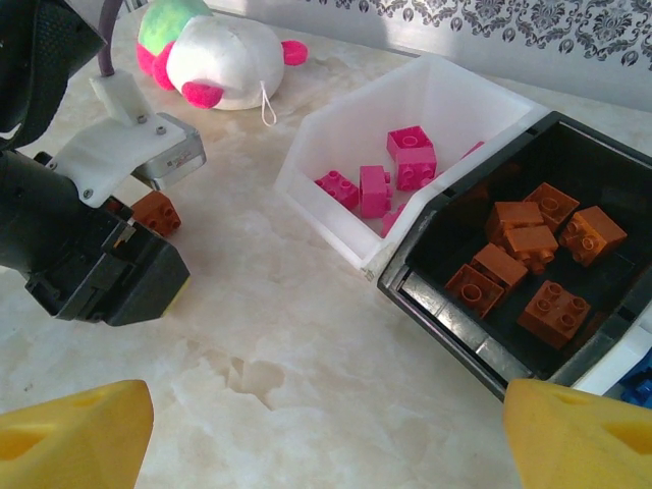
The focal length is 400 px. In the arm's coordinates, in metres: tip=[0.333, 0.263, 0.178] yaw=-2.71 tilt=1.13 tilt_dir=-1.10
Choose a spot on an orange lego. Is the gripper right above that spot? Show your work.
Orange lego: at (533, 247)
Where the gripper would land: below the image
Offset right in the image ≈ 0.134 m
Offset up in the image ≈ 0.143 m
Image right, in the arm's axes = (cos(yaw), sin(yaw)) = (cos(-2.71), sin(-2.71)) = (-0.908, -0.418)
Image up, in the arm's axes = (-sin(yaw), cos(yaw)) = (0.418, -0.908)
Move = offset right × image right + offset up × image up = 0.134 × (-0.908, -0.418) + 0.143 × (0.418, -0.908) = (-0.062, -0.186) m
Goal = tip + move = (0.333, 0.263) + (-0.062, -0.186) = (0.271, 0.077) m
Distance to move = √((-0.062)² + (-0.186)²) = 0.196 m
Lined up (within 0.02 m)? 0.196 ≥ 0.02, so no
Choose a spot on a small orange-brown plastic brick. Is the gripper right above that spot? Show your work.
Small orange-brown plastic brick: at (592, 234)
Where the gripper would land: below the image
Offset right in the image ≈ 0.181 m
Offset up in the image ≈ 0.154 m
Image right, in the arm's axes = (cos(yaw), sin(yaw)) = (cos(-2.71), sin(-2.71)) = (-0.908, -0.418)
Image up, in the arm's axes = (-sin(yaw), cos(yaw)) = (0.418, -0.908)
Move = offset right × image right + offset up × image up = 0.181 × (-0.908, -0.418) + 0.154 × (0.418, -0.908) = (-0.100, -0.215) m
Goal = tip + move = (0.333, 0.263) + (-0.100, -0.215) = (0.233, 0.048) m
Distance to move = √((-0.100)² + (-0.215)²) = 0.237 m
Lined up (within 0.02 m)? 0.237 ≥ 0.02, so no
